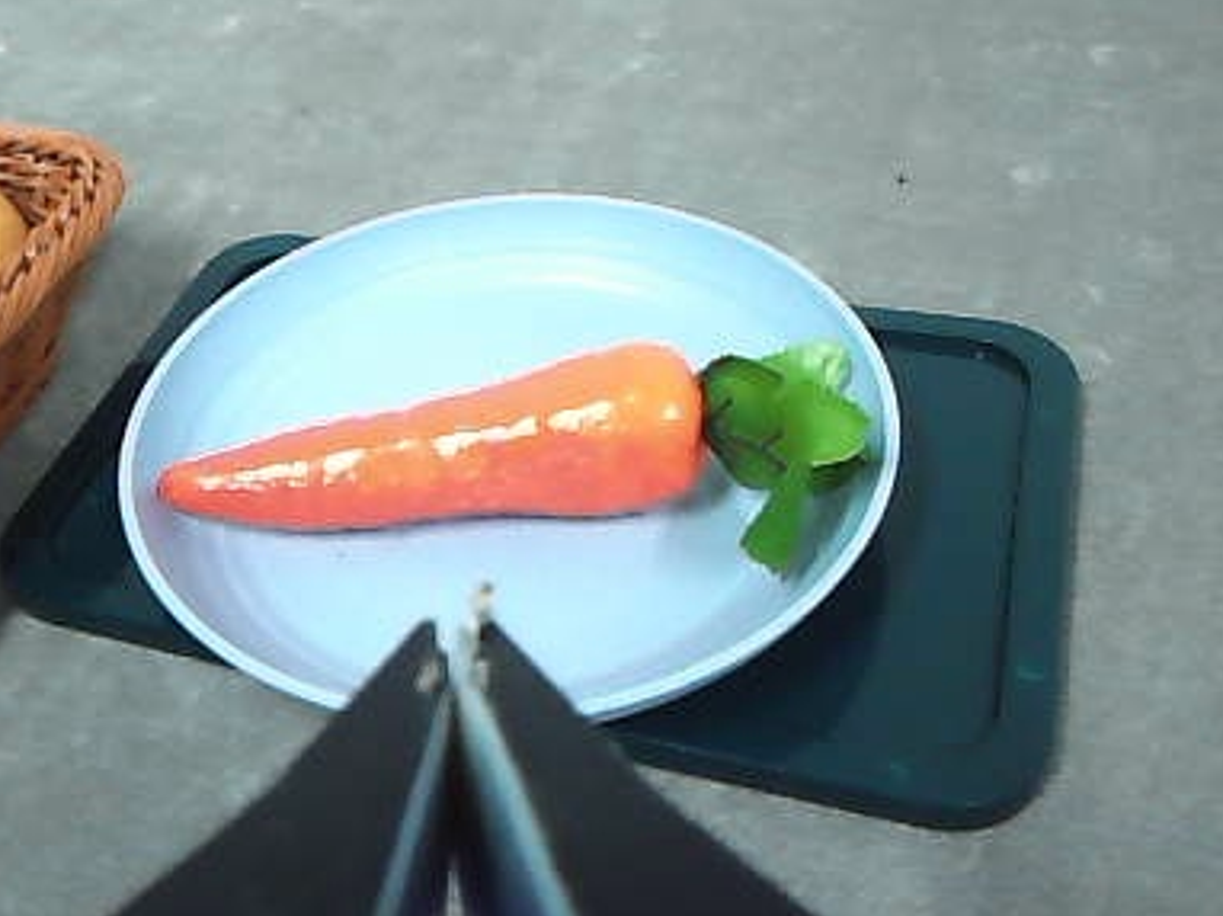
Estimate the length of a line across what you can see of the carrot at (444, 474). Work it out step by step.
Real span ~ 11.7 cm
Endpoints: (247, 524), (704, 410)
Span in pixels = sqrt((704 - 247)**2 + (524 - 410)**2) = 471 px
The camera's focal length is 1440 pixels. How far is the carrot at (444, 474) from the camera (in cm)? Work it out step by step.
Distance = focal length * real span / span in pixels = 1440 * 11.7 / 471 = 35.8 cm
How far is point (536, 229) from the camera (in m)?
0.43
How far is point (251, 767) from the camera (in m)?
0.33
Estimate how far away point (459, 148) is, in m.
0.52
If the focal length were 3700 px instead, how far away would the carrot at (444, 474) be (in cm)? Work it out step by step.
Distance = focal length * real span / span in pixels = 3700 * 11.7 / 471 = 91.9 cm
